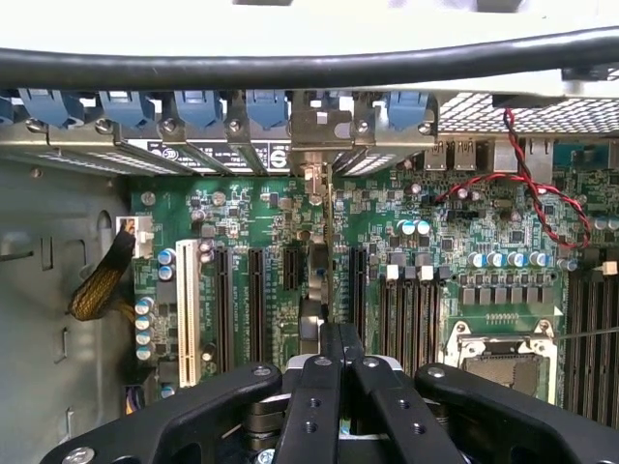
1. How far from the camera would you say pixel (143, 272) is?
22.9 centimetres
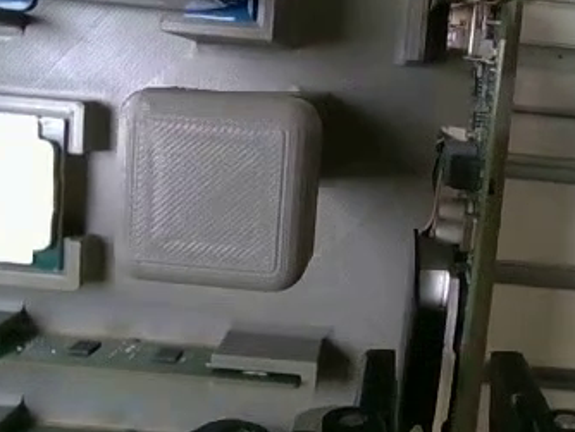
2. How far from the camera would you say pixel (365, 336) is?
24.8 centimetres
